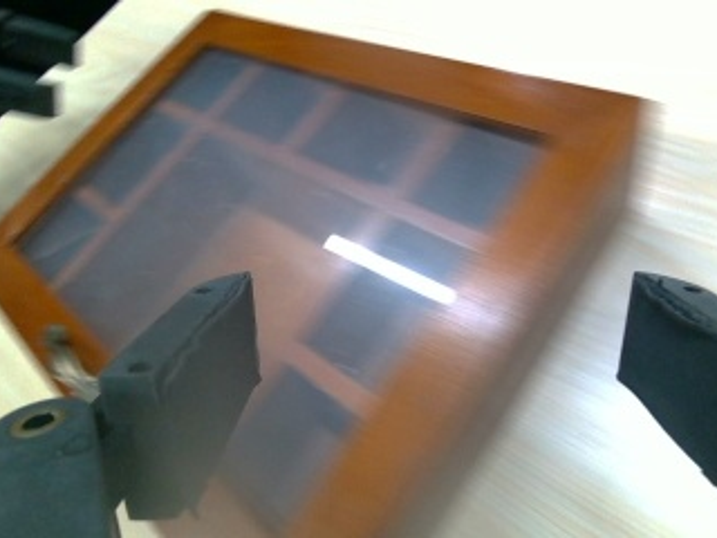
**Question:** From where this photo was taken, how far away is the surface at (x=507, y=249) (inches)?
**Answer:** ~6 in

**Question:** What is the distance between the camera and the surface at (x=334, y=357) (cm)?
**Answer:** ~17 cm

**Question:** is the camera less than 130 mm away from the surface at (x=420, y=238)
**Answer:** nope

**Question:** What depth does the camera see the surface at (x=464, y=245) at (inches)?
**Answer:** ~7 in

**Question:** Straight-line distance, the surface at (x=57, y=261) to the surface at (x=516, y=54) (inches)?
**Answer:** ~11 in

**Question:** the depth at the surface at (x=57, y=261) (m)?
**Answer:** ~0.26 m

